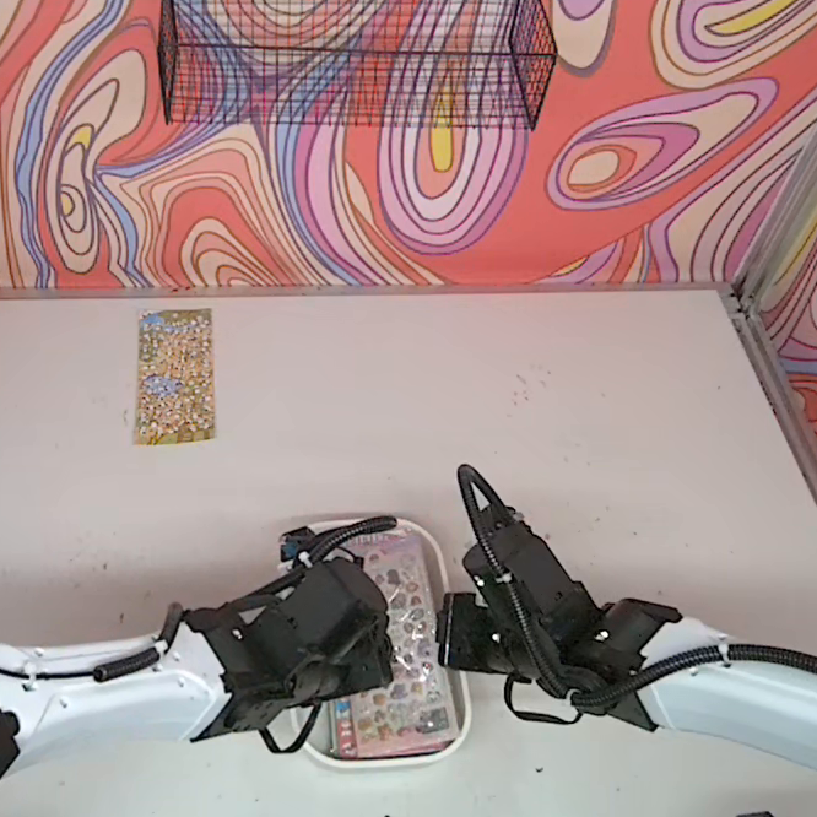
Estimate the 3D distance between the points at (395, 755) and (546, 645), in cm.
21.0
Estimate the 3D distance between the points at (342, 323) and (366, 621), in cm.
60.0
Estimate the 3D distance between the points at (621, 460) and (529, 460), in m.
0.11
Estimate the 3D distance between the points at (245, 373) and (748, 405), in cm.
62.9
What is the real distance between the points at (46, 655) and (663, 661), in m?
0.39
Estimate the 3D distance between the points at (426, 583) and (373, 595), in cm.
22.1
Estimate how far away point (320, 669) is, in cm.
70.8
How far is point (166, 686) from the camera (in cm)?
56.4
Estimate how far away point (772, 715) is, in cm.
52.5
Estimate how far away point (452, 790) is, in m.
0.83
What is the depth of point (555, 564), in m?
0.68
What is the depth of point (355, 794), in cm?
81.7
